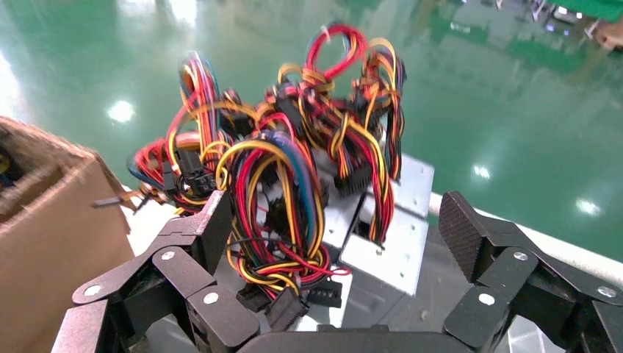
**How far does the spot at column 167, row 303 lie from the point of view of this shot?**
Close to 0.096 metres.

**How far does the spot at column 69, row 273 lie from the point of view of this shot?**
Close to 0.329 metres.

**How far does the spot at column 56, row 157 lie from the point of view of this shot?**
Close to 0.333 metres.

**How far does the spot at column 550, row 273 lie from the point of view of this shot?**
Close to 0.093 metres.

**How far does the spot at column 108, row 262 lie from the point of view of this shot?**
Close to 0.386 metres.

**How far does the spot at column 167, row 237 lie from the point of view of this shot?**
Close to 0.108 metres.

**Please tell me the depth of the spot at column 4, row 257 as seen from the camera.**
Estimated at 0.257 metres.

